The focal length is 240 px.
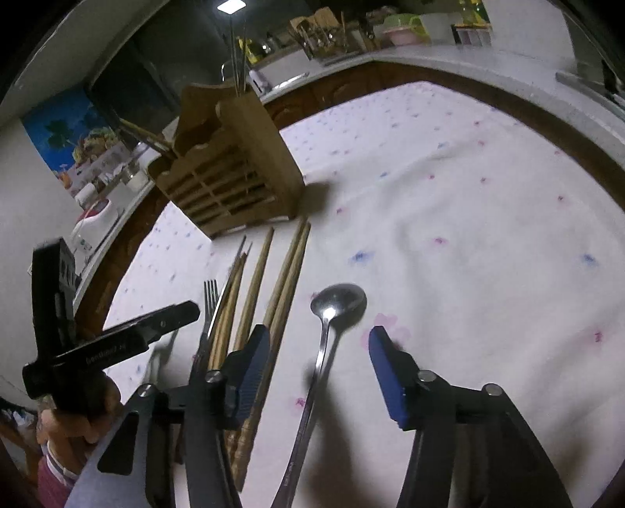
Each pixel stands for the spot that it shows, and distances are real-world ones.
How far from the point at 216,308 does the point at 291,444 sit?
0.134 m

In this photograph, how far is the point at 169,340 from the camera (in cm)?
21.7

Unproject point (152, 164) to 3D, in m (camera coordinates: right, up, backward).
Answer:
(-0.201, 0.126, -0.221)

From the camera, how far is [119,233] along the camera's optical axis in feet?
2.992

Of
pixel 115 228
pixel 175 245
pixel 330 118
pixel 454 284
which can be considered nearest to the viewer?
pixel 454 284

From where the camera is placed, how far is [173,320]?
0.529 ft

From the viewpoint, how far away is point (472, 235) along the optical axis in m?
0.139

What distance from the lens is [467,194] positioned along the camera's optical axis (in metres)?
0.159

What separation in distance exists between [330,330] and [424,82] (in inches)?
21.46

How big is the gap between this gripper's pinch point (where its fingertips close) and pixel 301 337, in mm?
29

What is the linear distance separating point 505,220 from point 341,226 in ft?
0.440

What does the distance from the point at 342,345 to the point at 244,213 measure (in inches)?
7.18

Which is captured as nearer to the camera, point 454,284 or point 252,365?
point 252,365

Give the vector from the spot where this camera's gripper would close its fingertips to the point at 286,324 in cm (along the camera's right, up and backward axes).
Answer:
(-2.3, -0.3, -3.7)

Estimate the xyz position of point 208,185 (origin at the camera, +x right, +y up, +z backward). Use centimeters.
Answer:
(-11.5, 8.7, -22.6)

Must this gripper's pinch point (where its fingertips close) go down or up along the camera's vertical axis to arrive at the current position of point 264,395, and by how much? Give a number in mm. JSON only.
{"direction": "down", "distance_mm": 46}

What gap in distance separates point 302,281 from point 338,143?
233mm

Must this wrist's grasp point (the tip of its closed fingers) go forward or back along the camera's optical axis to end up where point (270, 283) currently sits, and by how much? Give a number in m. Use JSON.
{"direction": "forward", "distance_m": 0.071}

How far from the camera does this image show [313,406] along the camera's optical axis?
122 mm

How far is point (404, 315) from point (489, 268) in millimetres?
62

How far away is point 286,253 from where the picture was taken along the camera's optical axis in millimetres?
214

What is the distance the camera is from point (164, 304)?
26.4cm

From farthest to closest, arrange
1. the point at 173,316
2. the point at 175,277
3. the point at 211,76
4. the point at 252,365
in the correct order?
the point at 211,76 > the point at 175,277 > the point at 173,316 > the point at 252,365

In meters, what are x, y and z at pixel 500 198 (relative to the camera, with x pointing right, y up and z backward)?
(0.142, 0.054, -0.141)

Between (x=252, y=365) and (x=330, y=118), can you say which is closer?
(x=252, y=365)

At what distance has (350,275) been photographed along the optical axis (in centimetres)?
16.8
